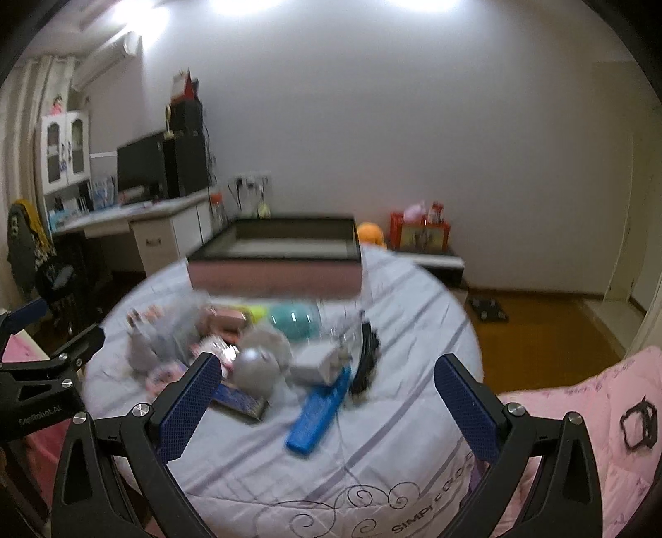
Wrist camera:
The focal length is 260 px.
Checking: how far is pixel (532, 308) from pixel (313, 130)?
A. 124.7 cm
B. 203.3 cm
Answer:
B
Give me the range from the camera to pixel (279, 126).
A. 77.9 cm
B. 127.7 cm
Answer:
B
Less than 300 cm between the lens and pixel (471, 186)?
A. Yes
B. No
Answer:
A
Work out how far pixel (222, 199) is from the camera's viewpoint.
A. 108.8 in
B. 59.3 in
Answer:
B
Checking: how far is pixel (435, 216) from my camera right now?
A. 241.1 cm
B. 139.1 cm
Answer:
B
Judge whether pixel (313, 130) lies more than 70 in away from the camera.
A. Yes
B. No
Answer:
B
